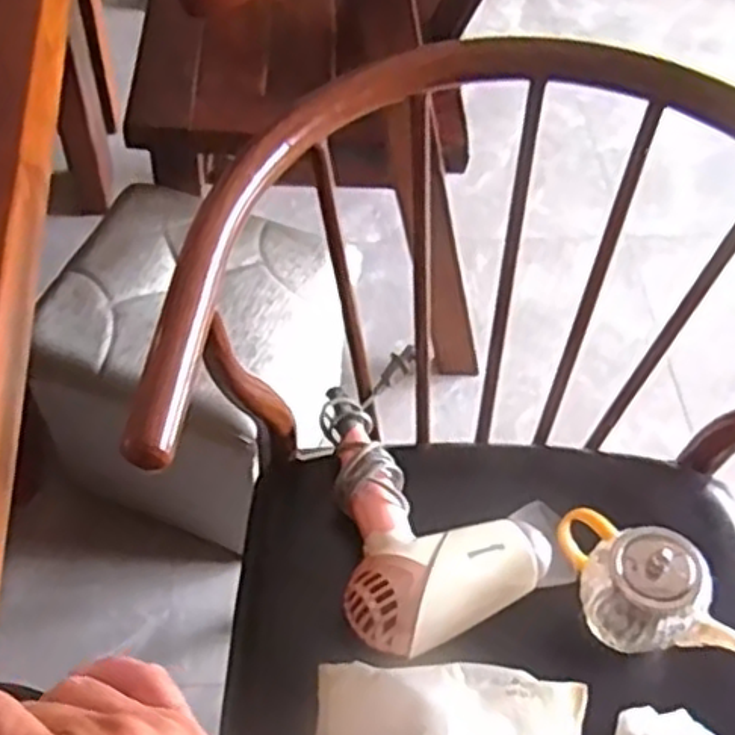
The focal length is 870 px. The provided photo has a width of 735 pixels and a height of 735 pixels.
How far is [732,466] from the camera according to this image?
1339 mm

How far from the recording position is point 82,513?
119.9cm

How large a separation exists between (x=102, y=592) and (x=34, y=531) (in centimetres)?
13.4

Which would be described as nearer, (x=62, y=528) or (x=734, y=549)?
(x=734, y=549)

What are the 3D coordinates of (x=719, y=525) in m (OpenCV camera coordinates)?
(0.300, 0.140, 0.753)

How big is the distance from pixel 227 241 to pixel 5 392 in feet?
0.573

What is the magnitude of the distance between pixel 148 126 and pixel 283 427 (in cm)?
55.8

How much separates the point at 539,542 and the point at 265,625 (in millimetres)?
229

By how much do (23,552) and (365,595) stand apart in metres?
0.749

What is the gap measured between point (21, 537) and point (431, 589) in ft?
2.582

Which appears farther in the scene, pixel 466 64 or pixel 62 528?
pixel 62 528

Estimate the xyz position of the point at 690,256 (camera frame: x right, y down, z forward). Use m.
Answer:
(0.591, -0.191, 1.684)

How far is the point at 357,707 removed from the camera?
22.94 inches

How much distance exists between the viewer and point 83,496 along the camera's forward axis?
3.935 feet

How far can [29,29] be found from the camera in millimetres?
719

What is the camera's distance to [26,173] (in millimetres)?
630

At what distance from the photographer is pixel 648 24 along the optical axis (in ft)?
7.135

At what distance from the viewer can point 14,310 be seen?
1.824ft

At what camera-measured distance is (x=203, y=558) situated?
3.886 ft

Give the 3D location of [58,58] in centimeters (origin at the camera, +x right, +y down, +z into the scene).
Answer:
(-25.6, -24.7, 74.5)
